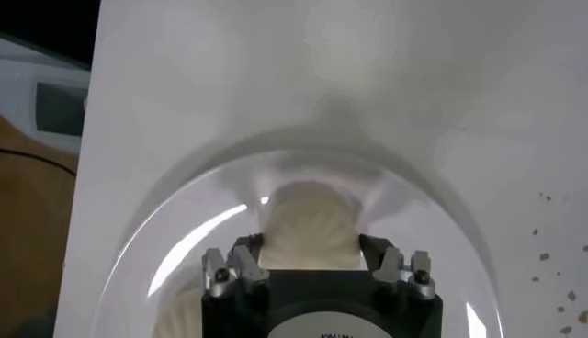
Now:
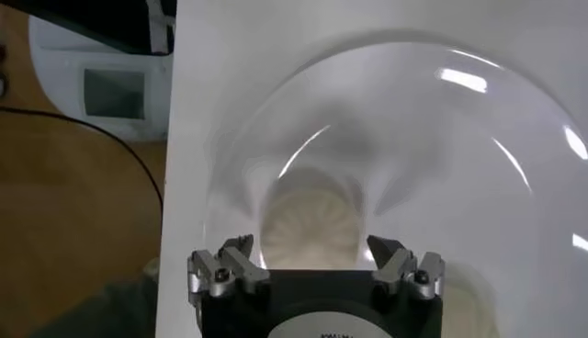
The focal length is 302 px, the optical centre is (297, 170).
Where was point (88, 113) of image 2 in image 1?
[38, 128]
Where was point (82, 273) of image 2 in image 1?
[26, 289]
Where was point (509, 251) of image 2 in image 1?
out of view
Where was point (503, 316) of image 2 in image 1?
out of view
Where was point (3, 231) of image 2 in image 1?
out of view
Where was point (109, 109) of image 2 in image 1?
[63, 126]
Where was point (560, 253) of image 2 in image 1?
out of view
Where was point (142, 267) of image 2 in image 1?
hidden
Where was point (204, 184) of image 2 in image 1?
[106, 270]
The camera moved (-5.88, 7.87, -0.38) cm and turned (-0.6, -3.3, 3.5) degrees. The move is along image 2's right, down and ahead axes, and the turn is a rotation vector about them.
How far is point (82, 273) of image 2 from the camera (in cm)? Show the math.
In image 1: (26, 289)
Lens distortion: small
Without the rotation = (26, 289) rotated by (0.6, 3.3, -3.5) degrees = (64, 295)
Disparity in y = 295 - 273 = 22 px
Pixels from centre = 295 - 170 = 125 px
Depth = (focal length * move down - pixels from centre * move ahead) / disparity = (302 * 7.87 - 125 * (-0.38)) / 22 = (2376.74 - (-47.5)) / 22 = 2424.24 / 22 = 110.2 cm
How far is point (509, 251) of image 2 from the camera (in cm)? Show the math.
In image 1: out of view, so can't triangulate
Depth by eye: about 25.1 cm
